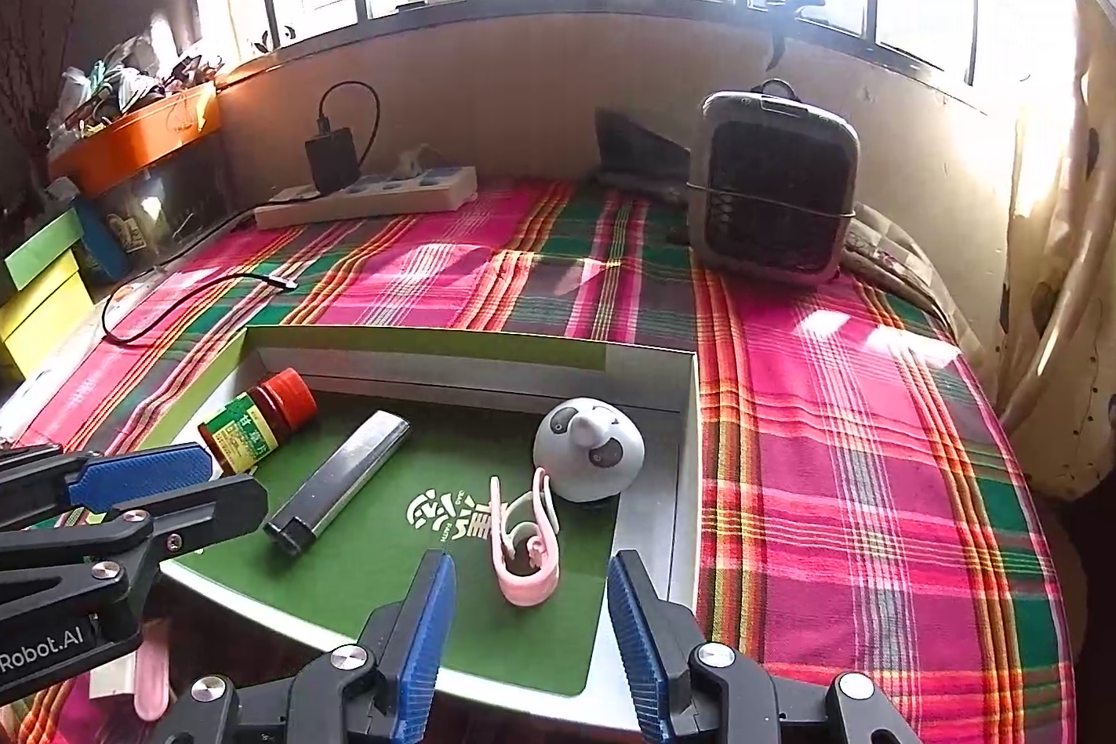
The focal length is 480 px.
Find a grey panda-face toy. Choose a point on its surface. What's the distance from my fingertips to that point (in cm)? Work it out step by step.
Where the fingertips would meet: pixel (530, 577), depth: about 12.9 cm
Grey panda-face toy: pixel (590, 448), depth: about 17.9 cm
Ahead = object depth - fingertip depth = 17.9 - 12.9 = 5.0 cm
Right of the fingertips: about 2.3 cm
Down from the fingertips: about -3.5 cm
Straight-line distance = sqrt(ahead^2 + right^2 + down^2) = sqrt(5.0^2 + 2.3^2 + (-3.5)^2) = 6.5 cm
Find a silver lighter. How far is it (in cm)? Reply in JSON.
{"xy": [338, 491], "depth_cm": 18.6}
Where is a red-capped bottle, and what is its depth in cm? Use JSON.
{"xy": [258, 423], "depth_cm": 19.7}
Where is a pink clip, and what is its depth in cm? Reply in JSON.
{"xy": [525, 546], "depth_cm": 16.6}
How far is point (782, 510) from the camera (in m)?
0.179
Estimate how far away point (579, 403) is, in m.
0.192
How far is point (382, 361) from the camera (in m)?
0.232
